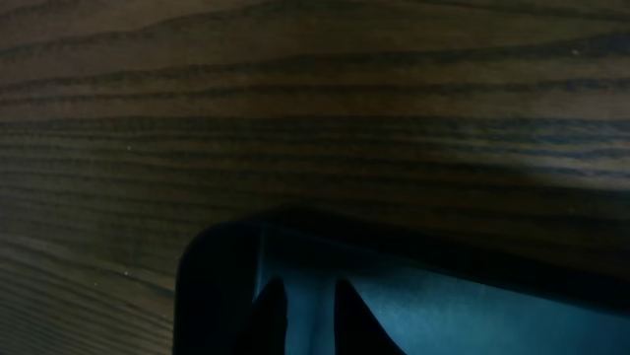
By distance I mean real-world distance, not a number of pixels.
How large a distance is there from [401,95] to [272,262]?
0.257 feet

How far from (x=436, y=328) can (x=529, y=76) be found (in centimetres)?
9.3

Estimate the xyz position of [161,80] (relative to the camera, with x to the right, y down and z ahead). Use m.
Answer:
(-0.060, -0.040, 0.130)

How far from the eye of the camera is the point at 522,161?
0.106 meters

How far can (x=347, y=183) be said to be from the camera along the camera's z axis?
4.72 inches

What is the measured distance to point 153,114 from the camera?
0.134 meters

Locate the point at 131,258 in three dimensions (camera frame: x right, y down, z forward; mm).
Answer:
(-83, 38, 148)

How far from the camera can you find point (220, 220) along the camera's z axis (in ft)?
0.439

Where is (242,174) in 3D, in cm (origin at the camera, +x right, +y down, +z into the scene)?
(-2.6, -0.2, 12.9)

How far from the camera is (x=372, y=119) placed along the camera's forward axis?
0.114 meters

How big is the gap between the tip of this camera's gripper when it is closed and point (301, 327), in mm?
37

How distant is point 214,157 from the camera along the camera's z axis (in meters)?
0.130

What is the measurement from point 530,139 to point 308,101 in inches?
3.00

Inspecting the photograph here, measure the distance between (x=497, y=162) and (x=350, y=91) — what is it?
5.6cm

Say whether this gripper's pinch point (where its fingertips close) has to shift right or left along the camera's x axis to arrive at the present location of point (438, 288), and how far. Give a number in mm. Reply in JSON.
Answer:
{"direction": "right", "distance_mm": 47}

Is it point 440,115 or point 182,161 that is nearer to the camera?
point 440,115

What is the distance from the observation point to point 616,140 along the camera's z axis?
10.1cm

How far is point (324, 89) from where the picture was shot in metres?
0.116

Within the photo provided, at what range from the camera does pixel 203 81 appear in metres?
0.126

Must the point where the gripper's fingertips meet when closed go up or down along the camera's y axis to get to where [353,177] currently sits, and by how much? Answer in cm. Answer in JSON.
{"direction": "up", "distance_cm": 3.6}

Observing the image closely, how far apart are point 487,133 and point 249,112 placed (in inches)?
3.38

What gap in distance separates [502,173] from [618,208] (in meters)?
0.037

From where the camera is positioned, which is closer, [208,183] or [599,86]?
[599,86]

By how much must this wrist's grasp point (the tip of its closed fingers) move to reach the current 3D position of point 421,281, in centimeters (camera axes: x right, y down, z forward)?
(4.1, 0.2, 1.9)
